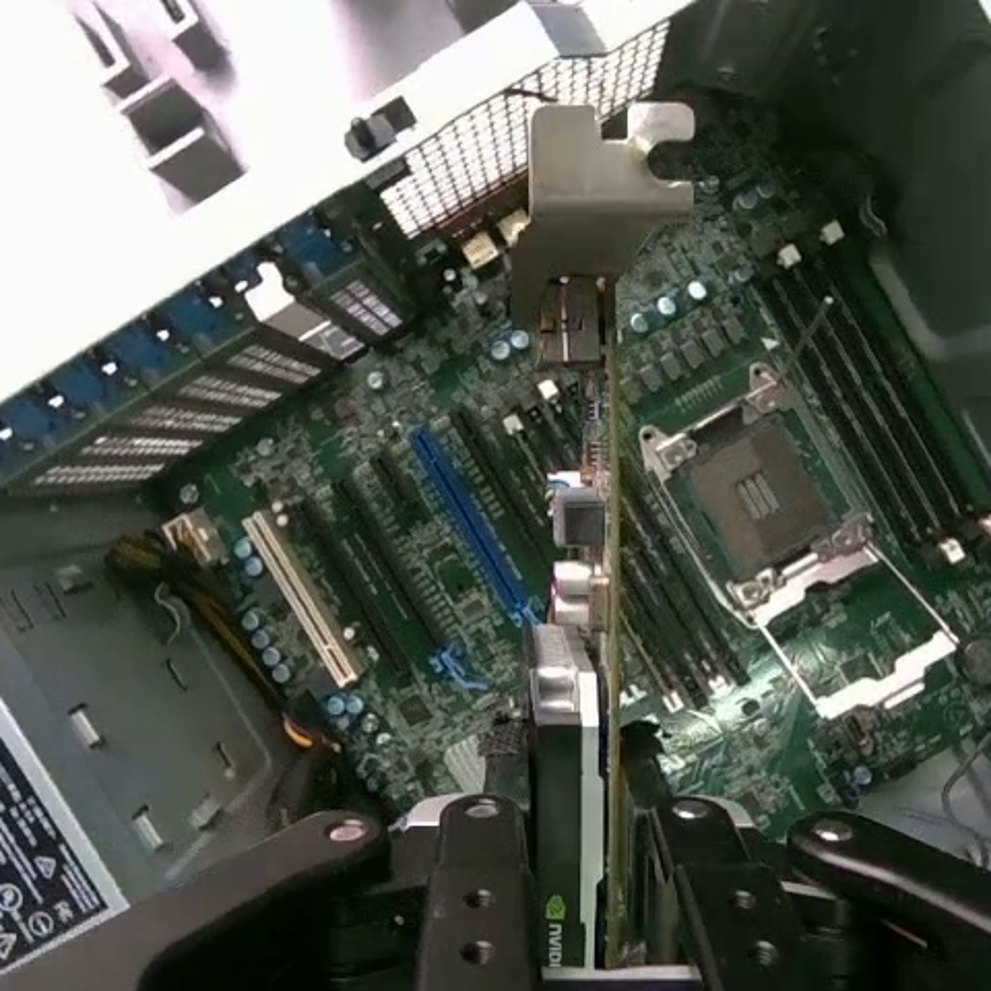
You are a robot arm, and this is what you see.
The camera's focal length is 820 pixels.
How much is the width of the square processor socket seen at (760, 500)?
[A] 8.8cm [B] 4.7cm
B
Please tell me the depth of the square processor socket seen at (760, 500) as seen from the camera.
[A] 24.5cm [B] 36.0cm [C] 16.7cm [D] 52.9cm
B
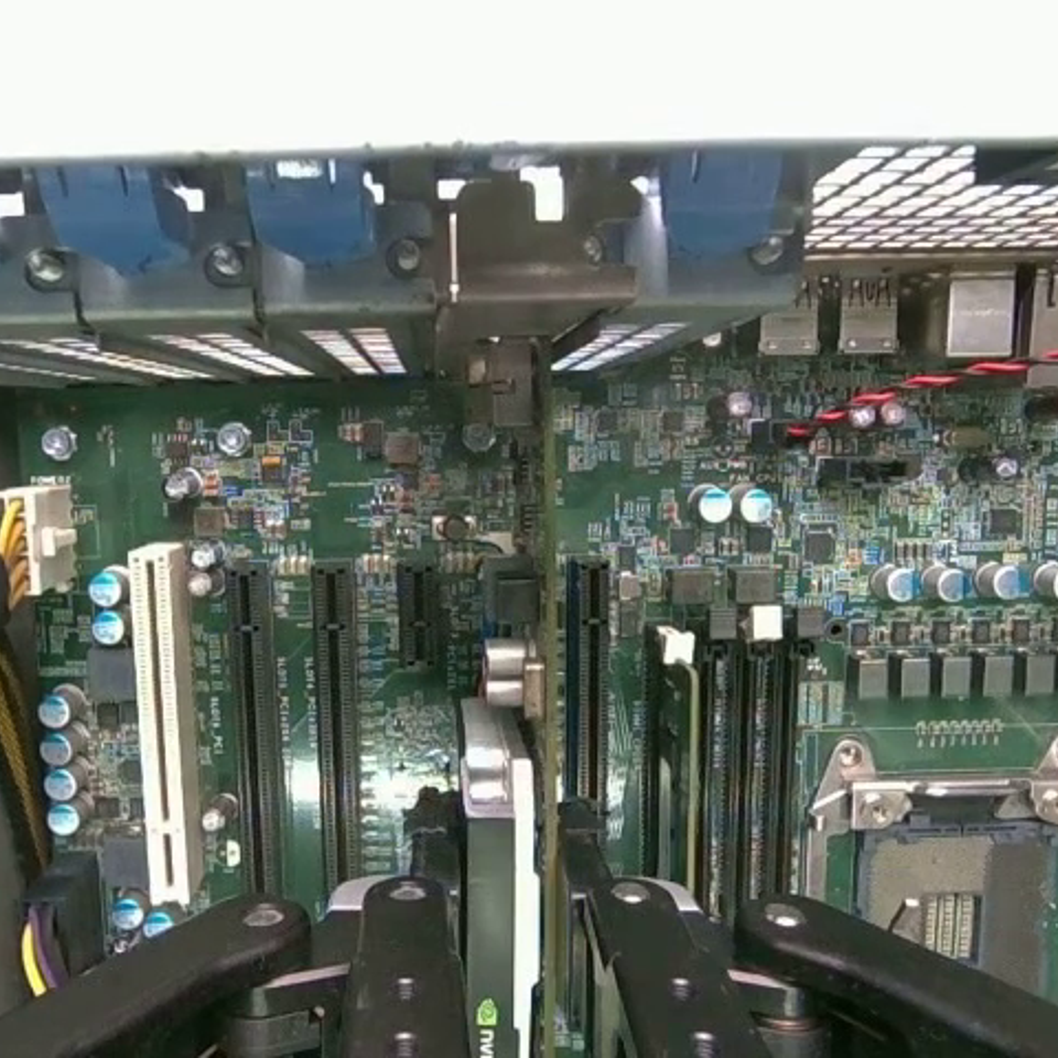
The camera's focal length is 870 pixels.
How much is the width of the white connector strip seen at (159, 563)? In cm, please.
1.3cm
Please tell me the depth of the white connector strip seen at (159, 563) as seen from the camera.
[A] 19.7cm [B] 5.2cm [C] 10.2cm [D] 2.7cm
A
